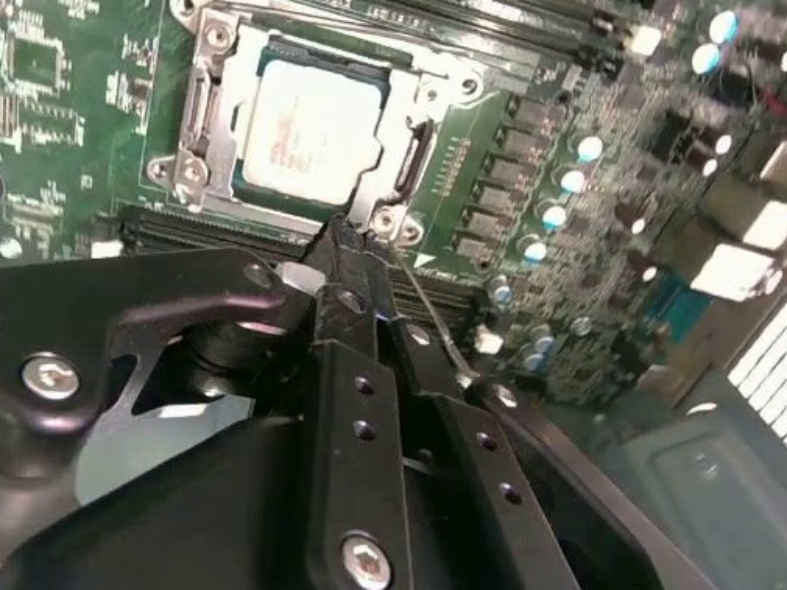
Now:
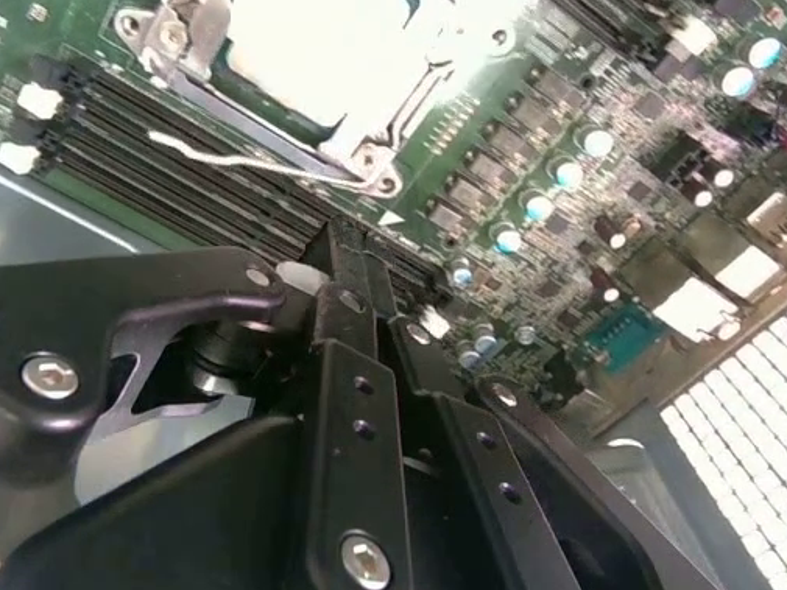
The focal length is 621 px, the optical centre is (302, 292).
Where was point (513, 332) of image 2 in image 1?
[569, 326]
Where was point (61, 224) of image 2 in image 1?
hidden
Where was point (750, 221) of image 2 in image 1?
[764, 175]
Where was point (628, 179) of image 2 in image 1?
[633, 166]
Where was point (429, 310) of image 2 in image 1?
[481, 330]
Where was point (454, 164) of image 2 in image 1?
[464, 199]
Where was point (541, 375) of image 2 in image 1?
[610, 357]
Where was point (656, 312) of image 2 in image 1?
[695, 281]
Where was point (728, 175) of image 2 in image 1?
[727, 139]
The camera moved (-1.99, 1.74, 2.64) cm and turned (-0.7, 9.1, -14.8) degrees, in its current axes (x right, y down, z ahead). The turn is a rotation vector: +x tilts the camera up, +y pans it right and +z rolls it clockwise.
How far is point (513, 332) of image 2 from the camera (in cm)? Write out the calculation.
Match in image 1: (569, 326)
Lens distortion: small
With the camera's turn undone = (569, 326) rotated by (0.7, -9.1, 14.8) degrees = (444, 368)
Disparity in x = 444 - 513 = -69 px
Pixels from centre = 444 - 302 = 142 px
Depth = (focal length × move right - pixels from centre × move ahead) / disparity = (621 × (-1.99) - 142 × 2.64) / (-69) = (-1235.79 - 374.88) / (-69) = -1610.67 / (-69) = 23.3 cm
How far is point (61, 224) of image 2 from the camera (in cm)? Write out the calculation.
Match in image 1: hidden, so can't triangulate
Depth by eye ≈ 20.7 cm
